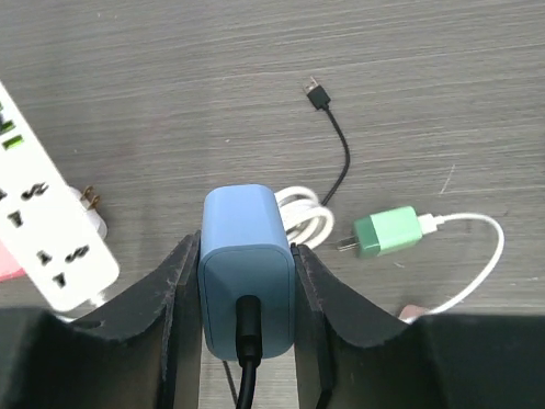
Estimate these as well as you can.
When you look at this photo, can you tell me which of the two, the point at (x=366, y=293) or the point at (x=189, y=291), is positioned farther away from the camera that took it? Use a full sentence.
Of the point at (x=366, y=293) and the point at (x=189, y=291), the one sitting further away is the point at (x=366, y=293).
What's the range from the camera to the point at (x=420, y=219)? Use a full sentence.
From the look of it, the point at (x=420, y=219) is 0.31 metres from the camera.
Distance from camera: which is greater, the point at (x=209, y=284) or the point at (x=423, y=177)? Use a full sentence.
Of the point at (x=209, y=284) and the point at (x=423, y=177), the camera is farther from the point at (x=423, y=177).
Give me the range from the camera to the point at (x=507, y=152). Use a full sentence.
The range from the camera to the point at (x=507, y=152) is 0.35 metres.
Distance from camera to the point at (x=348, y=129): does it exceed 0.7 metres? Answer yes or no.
No
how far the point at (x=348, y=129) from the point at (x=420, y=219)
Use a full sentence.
A string stretched from the point at (x=348, y=129) to the point at (x=420, y=219) would measure 0.11 metres.
